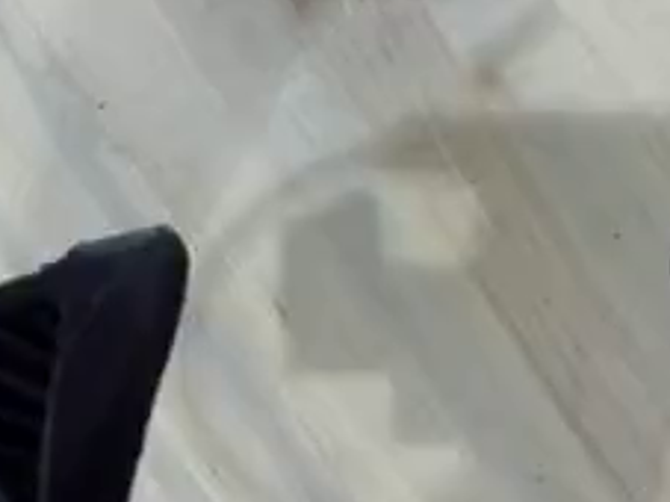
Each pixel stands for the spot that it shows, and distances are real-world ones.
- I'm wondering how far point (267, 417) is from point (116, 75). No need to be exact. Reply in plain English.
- The direct distance between point (116, 75) and point (267, 417) works out to 16 centimeters.
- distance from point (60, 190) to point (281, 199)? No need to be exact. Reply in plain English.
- The estimated distance from point (281, 199) to point (60, 190) is 9 centimeters.
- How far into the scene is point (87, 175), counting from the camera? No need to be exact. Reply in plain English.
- From the viewpoint of this photo, point (87, 175) is 46 centimeters away.
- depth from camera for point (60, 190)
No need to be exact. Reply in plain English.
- The depth of point (60, 190) is 46 centimeters.
